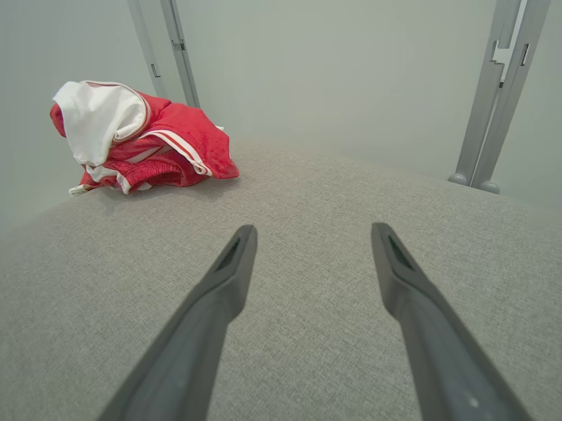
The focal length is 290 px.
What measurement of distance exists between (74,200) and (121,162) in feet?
0.366

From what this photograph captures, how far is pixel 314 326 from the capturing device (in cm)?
20.1

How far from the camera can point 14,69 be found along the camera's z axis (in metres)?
0.638

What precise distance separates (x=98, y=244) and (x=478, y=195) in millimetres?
433

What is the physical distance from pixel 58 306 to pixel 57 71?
0.679 metres

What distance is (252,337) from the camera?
20.3cm

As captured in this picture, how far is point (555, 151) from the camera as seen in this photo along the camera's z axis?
477mm

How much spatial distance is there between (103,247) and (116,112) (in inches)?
6.46

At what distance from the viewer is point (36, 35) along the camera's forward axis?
64.0cm

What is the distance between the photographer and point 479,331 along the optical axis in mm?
179

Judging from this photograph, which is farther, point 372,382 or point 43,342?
point 43,342

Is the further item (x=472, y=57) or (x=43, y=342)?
(x=472, y=57)

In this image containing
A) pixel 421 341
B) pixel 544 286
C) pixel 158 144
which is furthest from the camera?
pixel 158 144

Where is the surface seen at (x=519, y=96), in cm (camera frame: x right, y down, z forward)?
(43.0, -20.6, 47.9)

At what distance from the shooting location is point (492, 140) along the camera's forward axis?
0.543m

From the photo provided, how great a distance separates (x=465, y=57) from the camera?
508 millimetres

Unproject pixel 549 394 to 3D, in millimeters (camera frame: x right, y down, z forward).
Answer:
(149, 103, 143)

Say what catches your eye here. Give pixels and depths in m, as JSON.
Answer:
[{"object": "garment", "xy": [134, 138], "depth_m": 0.363}]
